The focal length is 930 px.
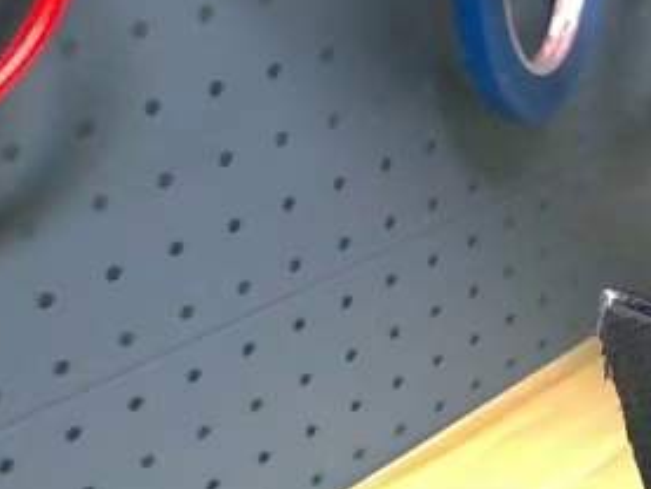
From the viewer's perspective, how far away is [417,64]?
0.364 meters

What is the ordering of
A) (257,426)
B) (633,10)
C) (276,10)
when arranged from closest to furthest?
1. (276,10)
2. (257,426)
3. (633,10)

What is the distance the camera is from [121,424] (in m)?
0.326

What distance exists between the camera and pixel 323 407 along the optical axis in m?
0.393

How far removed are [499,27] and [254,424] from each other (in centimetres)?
17.9

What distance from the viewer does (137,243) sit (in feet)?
1.002

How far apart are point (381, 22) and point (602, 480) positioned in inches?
8.10

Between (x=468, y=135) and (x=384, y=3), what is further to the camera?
(x=468, y=135)

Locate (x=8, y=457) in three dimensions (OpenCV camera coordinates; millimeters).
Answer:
(-106, 71, 299)

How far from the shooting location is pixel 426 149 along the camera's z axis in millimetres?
384

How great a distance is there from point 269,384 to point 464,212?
0.115 metres

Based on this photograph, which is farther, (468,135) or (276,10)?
(468,135)

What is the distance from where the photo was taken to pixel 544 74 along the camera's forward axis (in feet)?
1.282

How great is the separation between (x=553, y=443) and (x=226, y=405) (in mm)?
149

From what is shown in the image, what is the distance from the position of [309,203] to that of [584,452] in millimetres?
164

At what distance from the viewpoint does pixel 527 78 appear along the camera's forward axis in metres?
0.382

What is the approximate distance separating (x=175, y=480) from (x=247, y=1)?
7.09 inches

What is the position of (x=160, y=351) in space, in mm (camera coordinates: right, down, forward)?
(-59, 38, 328)

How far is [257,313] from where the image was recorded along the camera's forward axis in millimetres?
353

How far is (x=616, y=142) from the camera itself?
1.545 ft

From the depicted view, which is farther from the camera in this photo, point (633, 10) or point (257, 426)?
point (633, 10)

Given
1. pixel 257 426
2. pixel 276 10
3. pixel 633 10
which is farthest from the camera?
pixel 633 10

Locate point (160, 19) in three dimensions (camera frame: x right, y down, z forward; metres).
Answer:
(-0.051, -0.070, 0.285)
